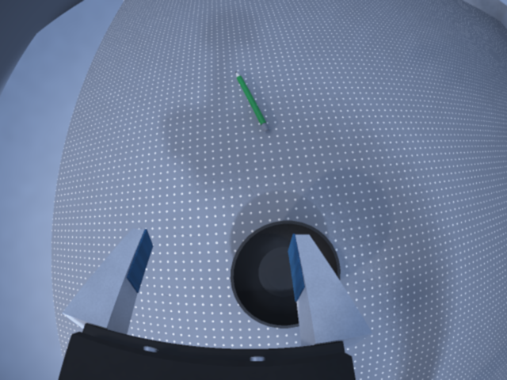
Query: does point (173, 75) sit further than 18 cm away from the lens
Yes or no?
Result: yes
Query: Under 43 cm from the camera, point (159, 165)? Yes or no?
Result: yes
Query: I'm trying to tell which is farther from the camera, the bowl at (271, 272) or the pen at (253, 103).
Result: the pen
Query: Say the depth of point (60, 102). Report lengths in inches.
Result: 58.1 in
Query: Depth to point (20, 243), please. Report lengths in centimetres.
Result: 113.4 cm
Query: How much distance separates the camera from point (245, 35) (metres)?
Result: 0.339 m
